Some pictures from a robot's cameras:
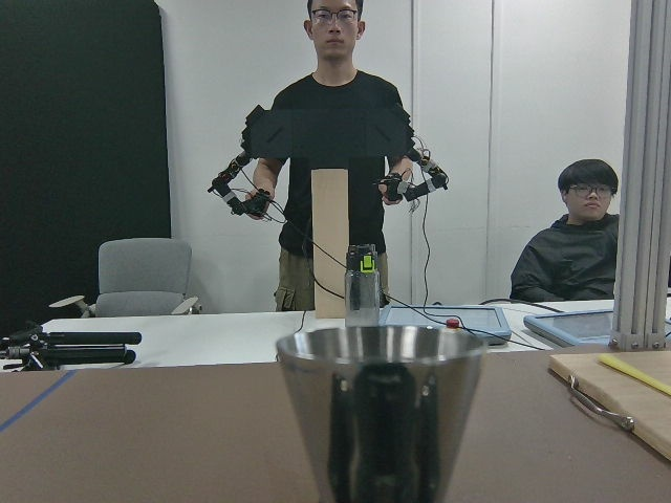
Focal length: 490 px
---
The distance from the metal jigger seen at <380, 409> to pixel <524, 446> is 1.0 feet.
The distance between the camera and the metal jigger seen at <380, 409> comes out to 0.8 feet.
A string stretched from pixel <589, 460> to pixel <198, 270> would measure 7.7 feet.
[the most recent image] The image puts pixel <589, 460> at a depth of 1.4 feet.
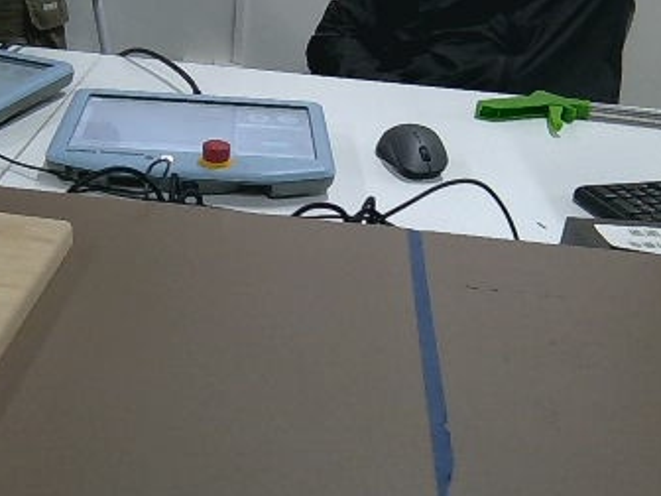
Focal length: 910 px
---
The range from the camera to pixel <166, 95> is 3.6 feet.
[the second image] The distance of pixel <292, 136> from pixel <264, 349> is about 1.8 feet.
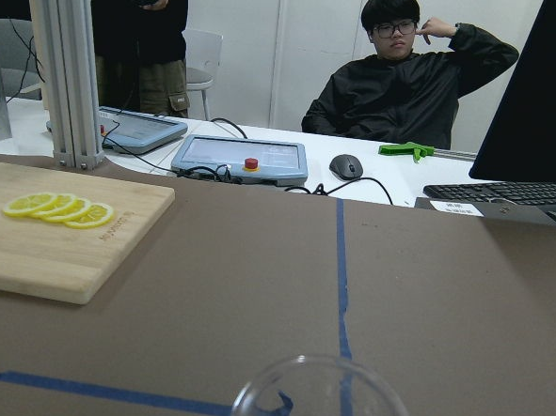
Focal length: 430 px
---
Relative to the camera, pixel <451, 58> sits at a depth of 5.3 feet.
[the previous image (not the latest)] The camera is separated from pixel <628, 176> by 3.6 feet.
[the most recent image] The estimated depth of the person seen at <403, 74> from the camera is 5.2 feet.
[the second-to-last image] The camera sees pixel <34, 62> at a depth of 3.7 feet.
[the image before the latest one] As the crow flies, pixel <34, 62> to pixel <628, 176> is 2.4 feet.
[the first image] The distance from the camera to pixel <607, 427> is 1.6 feet.
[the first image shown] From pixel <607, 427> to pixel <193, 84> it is 8.0 feet.
